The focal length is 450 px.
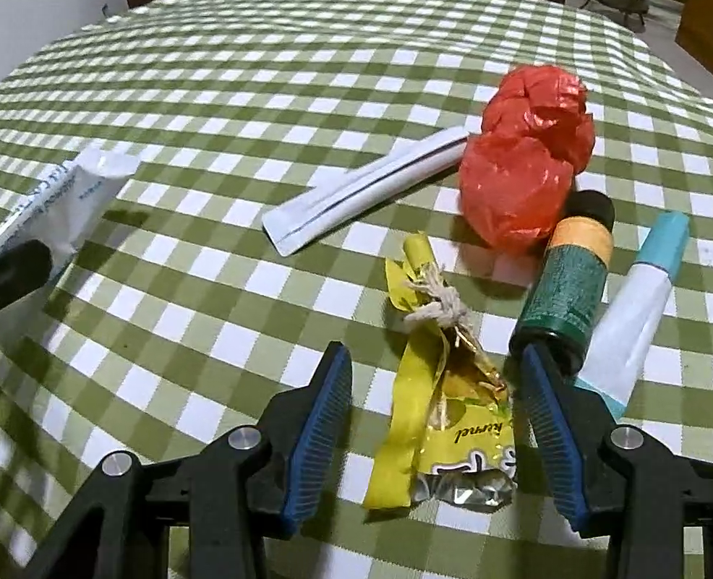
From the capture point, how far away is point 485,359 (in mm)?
117

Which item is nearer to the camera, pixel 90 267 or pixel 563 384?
pixel 563 384

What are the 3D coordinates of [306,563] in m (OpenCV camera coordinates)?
(-0.017, 0.075, 0.106)

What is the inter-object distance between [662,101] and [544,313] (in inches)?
7.62

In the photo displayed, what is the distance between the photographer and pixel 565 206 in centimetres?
14.1

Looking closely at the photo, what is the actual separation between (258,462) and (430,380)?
58 mm

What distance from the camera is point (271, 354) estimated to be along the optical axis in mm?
146

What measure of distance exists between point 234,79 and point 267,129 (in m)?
0.075

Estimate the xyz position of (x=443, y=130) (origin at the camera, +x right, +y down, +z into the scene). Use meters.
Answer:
(0.037, -0.070, 0.185)

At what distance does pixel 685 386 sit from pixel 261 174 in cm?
19.3

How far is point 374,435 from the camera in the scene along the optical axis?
12.6cm

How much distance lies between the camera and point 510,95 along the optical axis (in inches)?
6.07

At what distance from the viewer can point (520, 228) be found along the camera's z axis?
13.2cm

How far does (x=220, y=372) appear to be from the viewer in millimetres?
144

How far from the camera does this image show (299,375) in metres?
0.140

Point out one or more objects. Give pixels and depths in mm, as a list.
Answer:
- yellow snack wrapper [437, 413]: 116 mm
- flat white sachet [364, 196]: 173 mm
- crumpled red plastic bag [527, 157]: 139 mm
- black cap [592, 206]: 139 mm

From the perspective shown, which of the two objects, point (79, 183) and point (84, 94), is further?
point (84, 94)

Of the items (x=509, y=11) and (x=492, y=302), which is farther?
(x=509, y=11)
